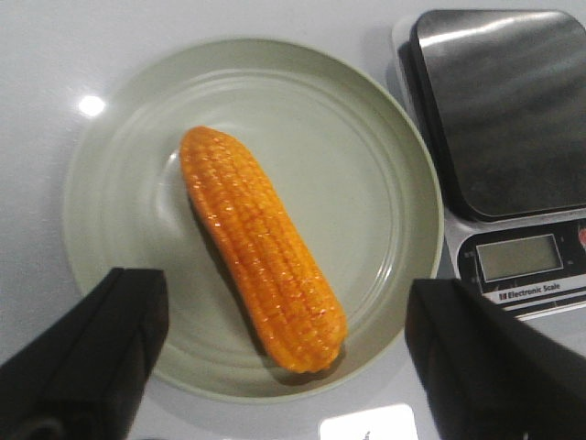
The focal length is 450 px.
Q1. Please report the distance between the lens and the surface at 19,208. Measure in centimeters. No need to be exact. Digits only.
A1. 24

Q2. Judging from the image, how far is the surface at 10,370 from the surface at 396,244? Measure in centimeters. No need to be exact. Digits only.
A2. 22

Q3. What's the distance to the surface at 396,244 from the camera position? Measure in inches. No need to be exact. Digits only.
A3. 10

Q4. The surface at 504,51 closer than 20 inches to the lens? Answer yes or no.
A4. Yes

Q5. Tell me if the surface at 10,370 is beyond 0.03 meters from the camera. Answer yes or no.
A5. Yes

